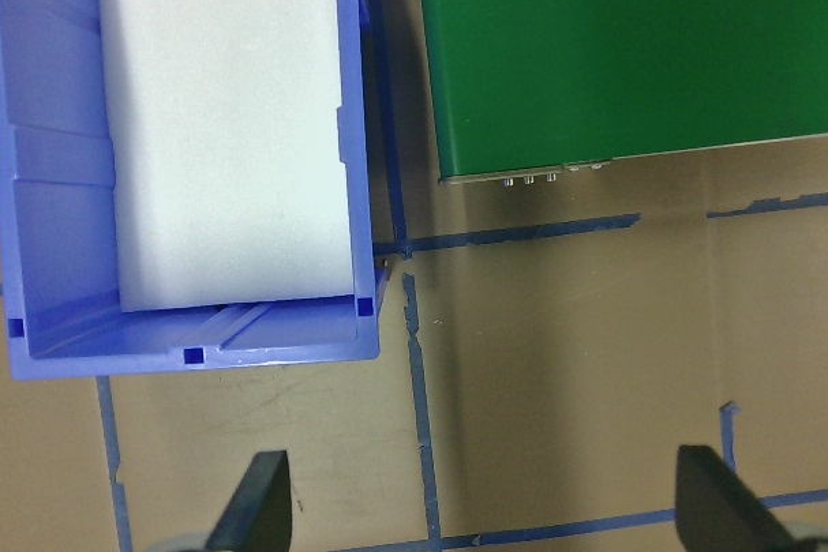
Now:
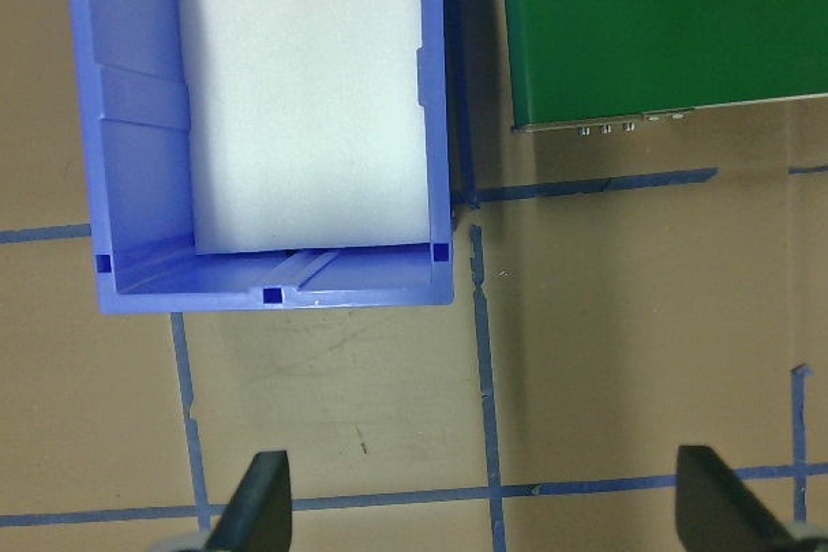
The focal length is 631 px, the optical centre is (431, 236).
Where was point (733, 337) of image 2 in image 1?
[662, 377]
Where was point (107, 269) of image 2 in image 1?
[19, 333]
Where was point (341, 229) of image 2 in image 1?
[271, 283]
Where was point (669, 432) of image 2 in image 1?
[606, 476]
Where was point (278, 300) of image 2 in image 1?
[200, 360]
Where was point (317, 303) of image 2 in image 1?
[240, 362]
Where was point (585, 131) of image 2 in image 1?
[509, 182]
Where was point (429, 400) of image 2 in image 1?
[366, 452]
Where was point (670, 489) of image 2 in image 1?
[610, 532]
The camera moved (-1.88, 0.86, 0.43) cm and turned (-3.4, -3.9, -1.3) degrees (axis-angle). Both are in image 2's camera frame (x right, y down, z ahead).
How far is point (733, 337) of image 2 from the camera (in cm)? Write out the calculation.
Same point in image 1: (662, 377)
Lens distortion: small
With the camera's turn undone = (662, 377) rotated by (3.4, 3.9, 1.3) degrees = (706, 347)
Parallax in x = 706 − 733 = -27 px
Pixels from centre = 706 − 431 = 275 px
Depth = (focal length × move right − pixels from centre × move ahead) / parallax = (631 × (-1.88) − 275 × 0.43) / (-27) = (-1186.28 − 118.25) / (-27) = -1304.53 / (-27) = 48.3 cm
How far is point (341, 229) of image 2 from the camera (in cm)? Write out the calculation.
Same point in image 1: (271, 283)
Lens distortion: small
With the camera's turn undone = (271, 283) rotated by (3.4, 3.9, 1.3) degrees = (316, 242)
Parallax in x = 316 − 341 = -25 px
Pixels from centre = 316 − 431 = -115 px
Depth = (focal length × move right − pixels from centre × move ahead) / parallax = (631 × (-1.88) − (-115) × 0.43) / (-25) = (-1186.28 − (-49.45)) / (-25) = -1136.83 / (-25) = 45.5 cm
